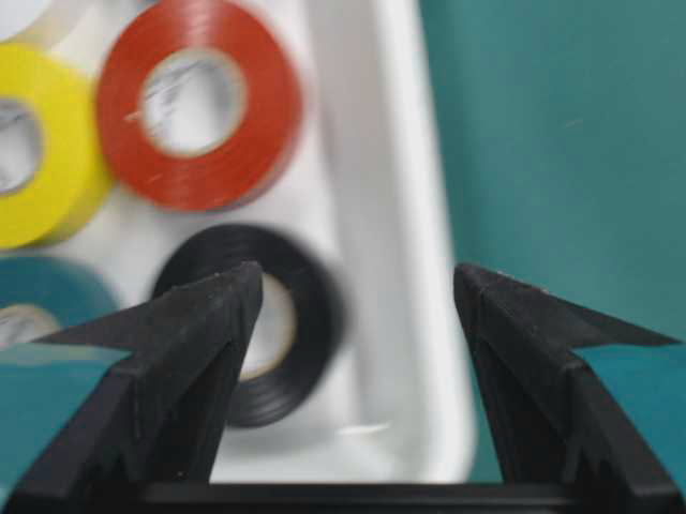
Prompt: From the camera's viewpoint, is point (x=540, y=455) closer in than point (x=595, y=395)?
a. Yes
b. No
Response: b. No

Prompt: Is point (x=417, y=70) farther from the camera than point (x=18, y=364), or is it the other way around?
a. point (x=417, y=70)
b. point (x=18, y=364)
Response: a. point (x=417, y=70)

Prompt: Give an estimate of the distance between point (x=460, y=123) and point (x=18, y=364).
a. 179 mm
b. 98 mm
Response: a. 179 mm

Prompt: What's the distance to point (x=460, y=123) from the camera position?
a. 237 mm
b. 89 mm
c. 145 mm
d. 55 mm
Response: a. 237 mm

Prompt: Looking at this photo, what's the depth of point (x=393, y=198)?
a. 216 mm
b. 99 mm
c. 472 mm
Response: a. 216 mm

